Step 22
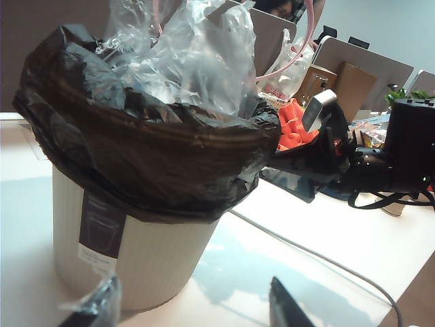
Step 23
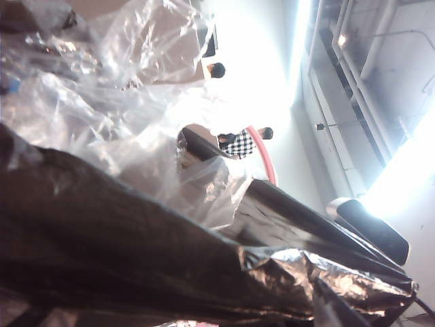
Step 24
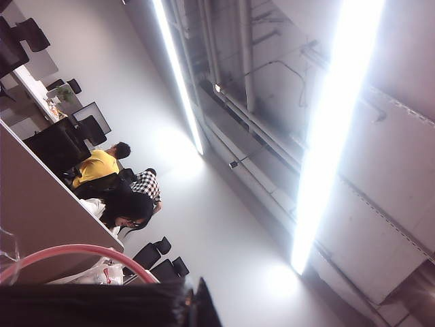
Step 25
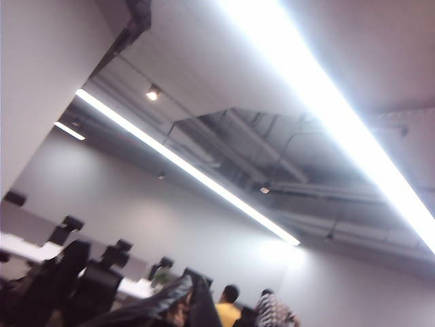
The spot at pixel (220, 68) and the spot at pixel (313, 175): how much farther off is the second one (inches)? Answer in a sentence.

Along the depth axis, the spot at pixel (313, 175) lies beyond the spot at pixel (220, 68) by 104 inches.

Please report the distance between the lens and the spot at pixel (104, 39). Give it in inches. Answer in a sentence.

The spot at pixel (104, 39) lies at roughly 95 inches from the camera.

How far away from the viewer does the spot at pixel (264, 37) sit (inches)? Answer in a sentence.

The spot at pixel (264, 37) appears at a camera distance of 63 inches.

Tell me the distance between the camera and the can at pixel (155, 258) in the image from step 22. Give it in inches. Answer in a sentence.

The z-distance from the camera to the can at pixel (155, 258) in the image from step 22 is 13 inches.

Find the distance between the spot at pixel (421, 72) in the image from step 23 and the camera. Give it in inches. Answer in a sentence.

Measured from the camera, the spot at pixel (421, 72) in the image from step 23 is 138 inches away.

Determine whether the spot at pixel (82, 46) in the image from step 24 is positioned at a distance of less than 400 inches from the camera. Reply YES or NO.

YES.

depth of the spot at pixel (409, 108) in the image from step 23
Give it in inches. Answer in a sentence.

The picture puts the spot at pixel (409, 108) in the image from step 23 at a depth of 151 inches.

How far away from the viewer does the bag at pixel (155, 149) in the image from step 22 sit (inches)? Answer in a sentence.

The camera is separated from the bag at pixel (155, 149) in the image from step 22 by 9 inches.

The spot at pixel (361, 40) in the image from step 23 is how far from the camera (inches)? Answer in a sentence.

From where the picture was taken, the spot at pixel (361, 40) in the image from step 23 is about 187 inches away.

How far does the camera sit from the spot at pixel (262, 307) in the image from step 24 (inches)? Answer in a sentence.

As far as I can tell, the spot at pixel (262, 307) in the image from step 24 is 179 inches from the camera.

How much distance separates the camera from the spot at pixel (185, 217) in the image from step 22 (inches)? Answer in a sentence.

The camera sees the spot at pixel (185, 217) in the image from step 22 at a depth of 11 inches.

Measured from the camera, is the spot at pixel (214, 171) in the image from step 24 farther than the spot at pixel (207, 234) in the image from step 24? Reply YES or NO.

YES.

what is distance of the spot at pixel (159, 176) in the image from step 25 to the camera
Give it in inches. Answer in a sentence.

The picture puts the spot at pixel (159, 176) in the image from step 25 at a depth of 250 inches.

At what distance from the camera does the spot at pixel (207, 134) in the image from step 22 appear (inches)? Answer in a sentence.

The distance from the camera to the spot at pixel (207, 134) in the image from step 22 is 9 inches.

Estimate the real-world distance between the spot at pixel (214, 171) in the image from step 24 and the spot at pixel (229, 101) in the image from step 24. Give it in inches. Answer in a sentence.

The distance of the spot at pixel (214, 171) in the image from step 24 from the spot at pixel (229, 101) in the image from step 24 is about 59 inches.

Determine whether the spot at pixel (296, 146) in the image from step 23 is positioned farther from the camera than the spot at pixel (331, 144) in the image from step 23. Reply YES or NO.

YES.

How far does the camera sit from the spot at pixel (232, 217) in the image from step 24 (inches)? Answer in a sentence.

The distance from the camera to the spot at pixel (232, 217) in the image from step 24 comes out to 219 inches.

